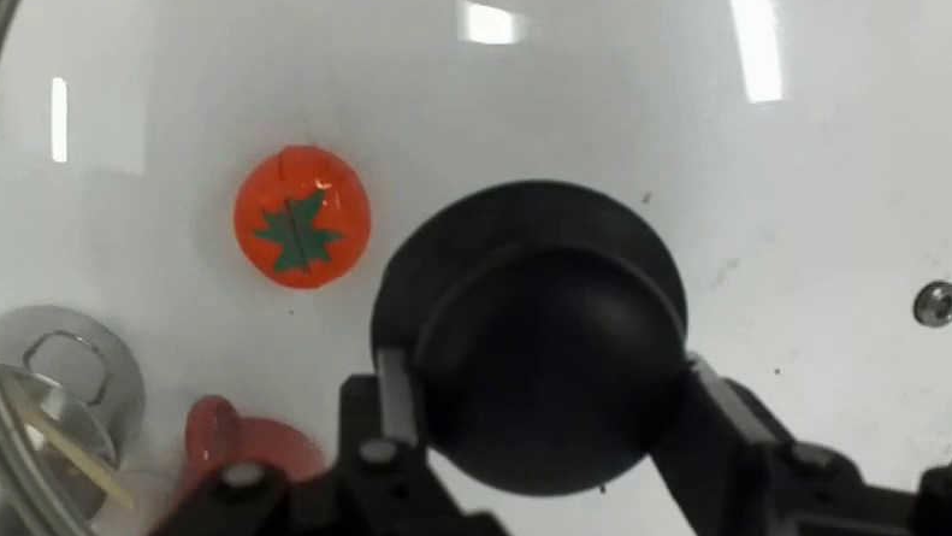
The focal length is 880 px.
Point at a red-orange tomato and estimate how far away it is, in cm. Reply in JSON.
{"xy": [303, 205], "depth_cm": 37.8}
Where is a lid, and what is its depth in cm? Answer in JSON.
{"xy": [277, 54], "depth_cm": 38.6}
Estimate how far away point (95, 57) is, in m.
0.389
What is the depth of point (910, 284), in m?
0.427
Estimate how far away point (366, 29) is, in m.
0.381
